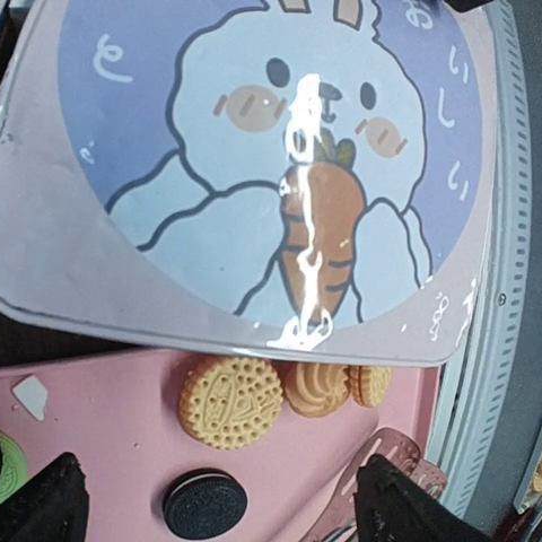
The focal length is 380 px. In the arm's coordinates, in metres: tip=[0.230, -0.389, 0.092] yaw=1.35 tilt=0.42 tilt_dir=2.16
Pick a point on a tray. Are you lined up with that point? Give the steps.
Tray: pixel (111, 403)
Spot straight below the gripper: (169, 375)
Error right in the image ≈ -0.028 m
Error up in the image ≈ -0.012 m
Image right, in the arm's axes = (cos(yaw), sin(yaw)) = (cos(1.35), sin(1.35)) = (0.219, 0.976)
Image up, in the arm's axes = (-sin(yaw), cos(yaw)) = (-0.976, 0.219)
Move = error right · image right + error up · image up = -0.028 · (0.219, 0.976) + (-0.012) · (-0.976, 0.219) = (0.006, -0.030) m
Target = tip + move = (0.230, -0.389) + (0.006, -0.030) = (0.236, -0.419) m
Length of the move = √(0.006² + (-0.030)²) = 0.031 m
Lined up (within 0.02 m)? 0.031 ≥ 0.02, so no
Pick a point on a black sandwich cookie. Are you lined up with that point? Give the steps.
Black sandwich cookie: pixel (206, 501)
Spot straight below the gripper: (169, 375)
Error right in the image ≈ 0.014 m
Error up in the image ≈ -0.074 m
Image right, in the arm's axes = (cos(yaw), sin(yaw)) = (cos(1.35), sin(1.35)) = (0.219, 0.976)
Image up, in the arm's axes = (-sin(yaw), cos(yaw)) = (-0.976, 0.219)
Move = error right · image right + error up · image up = 0.014 · (0.219, 0.976) + (-0.074) · (-0.976, 0.219) = (0.075, -0.003) m
Target = tip + move = (0.230, -0.389) + (0.075, -0.003) = (0.305, -0.392) m
Length of the move = √(0.075² + (-0.003)²) = 0.075 m
Lined up (within 0.02 m)? 0.075 ≥ 0.02, so no
